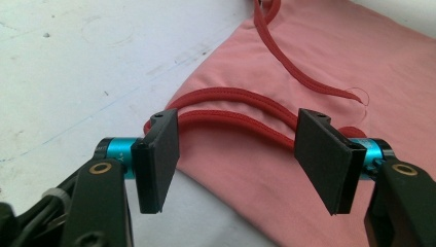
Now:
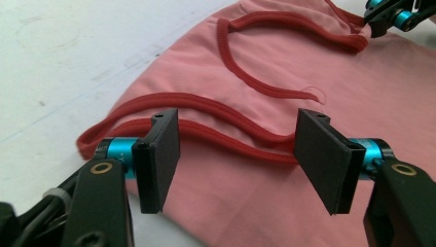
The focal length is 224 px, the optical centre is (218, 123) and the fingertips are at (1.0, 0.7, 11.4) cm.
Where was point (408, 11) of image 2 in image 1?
out of view
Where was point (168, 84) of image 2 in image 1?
[221, 80]
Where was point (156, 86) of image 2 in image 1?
[211, 81]
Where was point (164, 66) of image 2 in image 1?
[214, 63]
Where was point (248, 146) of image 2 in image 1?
[292, 141]
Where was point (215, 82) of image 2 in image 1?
[264, 79]
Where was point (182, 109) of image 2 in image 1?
[234, 103]
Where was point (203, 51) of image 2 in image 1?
[251, 50]
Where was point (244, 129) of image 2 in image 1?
[289, 124]
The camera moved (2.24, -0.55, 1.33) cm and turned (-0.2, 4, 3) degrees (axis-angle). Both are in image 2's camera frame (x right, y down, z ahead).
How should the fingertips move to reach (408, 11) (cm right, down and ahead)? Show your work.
Same point in image 1: out of view, so can't triangulate
Estimated depth ≈ 20.9 cm
Right of the camera ≈ 17.9 cm
Down from the camera ≈ -10.5 cm
From the fingertips = (right, down, depth) - fingertips = (17.9, -10.5, 20.9) - (1.0, 0.7, 11.4) = (16.9, -11.2, 9.5) cm
If I closed now, would that point be between the fingertips? no
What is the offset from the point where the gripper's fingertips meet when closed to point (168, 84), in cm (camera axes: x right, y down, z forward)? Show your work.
Same point in image 1: (221, 80)
Lens distortion: small
Corrected for the turn = (221, 80) rotated by (0.2, -4, -3) degrees = (203, 79)
Shift in x = 203 - 168 = 35 px
Pixels from centre = 203 - 218 = -15 px
Depth = (focal length × move right - pixels from centre × move ahead) / shift = (224 × 2.24 - (-15) × 1.33) / 35 = (501.76 - (-19.95)) / 35 = 521.71 / 35 = 14.9 cm
Right of the camera = (x - centre x) × depth / focal length = (168 - 218) × 14.9 / 224 = -3.3 cm
Down from the camera = (y - centre y) × depth / focal length = (84 - 123) × 14.9 / 224 = -2.6 cm
From the fingertips = (right, down, depth) - fingertips = (-3.3, -2.6, 14.9) - (1.0, 0.7, 11.4) = (-4.3, -3.3, 3.5) cm
If I closed now, would that point be between the fingertips? no
